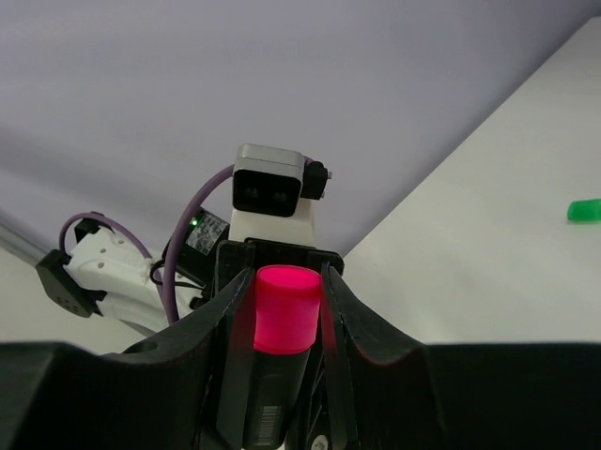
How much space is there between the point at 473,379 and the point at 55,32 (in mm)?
731

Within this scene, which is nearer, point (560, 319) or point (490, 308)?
point (560, 319)

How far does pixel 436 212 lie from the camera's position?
608 mm

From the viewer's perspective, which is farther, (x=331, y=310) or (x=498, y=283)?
(x=498, y=283)

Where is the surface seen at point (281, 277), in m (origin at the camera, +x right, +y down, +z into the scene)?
(-0.008, 0.019, 0.140)

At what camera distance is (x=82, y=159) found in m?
0.646

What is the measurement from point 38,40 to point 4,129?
16.0 centimetres

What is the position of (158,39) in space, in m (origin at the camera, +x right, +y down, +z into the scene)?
(-0.230, -0.300, 0.586)

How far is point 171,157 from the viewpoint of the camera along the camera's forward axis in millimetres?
664

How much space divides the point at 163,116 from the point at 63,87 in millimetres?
159

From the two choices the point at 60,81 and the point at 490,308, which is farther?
the point at 60,81

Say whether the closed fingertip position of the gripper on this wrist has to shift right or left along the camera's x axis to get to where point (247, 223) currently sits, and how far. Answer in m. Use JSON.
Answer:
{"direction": "left", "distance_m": 0.031}

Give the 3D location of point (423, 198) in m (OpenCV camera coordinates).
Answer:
(0.217, -0.053, 0.667)

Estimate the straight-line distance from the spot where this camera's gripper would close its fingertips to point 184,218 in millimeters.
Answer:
184

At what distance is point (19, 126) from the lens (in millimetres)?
611

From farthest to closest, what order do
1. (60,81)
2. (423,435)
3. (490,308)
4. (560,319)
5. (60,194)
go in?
(60,194) → (60,81) → (490,308) → (560,319) → (423,435)

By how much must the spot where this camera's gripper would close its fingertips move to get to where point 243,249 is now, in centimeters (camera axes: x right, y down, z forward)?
(-3.0, -0.6, 7.3)

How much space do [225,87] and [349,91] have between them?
21.6cm

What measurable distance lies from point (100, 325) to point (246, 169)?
0.675m

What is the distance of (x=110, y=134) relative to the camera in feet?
2.080

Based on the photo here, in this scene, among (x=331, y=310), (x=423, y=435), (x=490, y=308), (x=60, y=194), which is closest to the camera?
(x=423, y=435)

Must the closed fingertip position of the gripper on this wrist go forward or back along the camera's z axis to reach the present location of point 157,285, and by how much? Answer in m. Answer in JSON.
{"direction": "forward", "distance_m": 0.238}

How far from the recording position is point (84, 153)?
642 mm

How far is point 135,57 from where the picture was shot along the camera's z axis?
59.2cm

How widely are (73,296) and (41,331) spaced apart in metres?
0.399

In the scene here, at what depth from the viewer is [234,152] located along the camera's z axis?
676 millimetres

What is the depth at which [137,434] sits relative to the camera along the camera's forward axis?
47mm
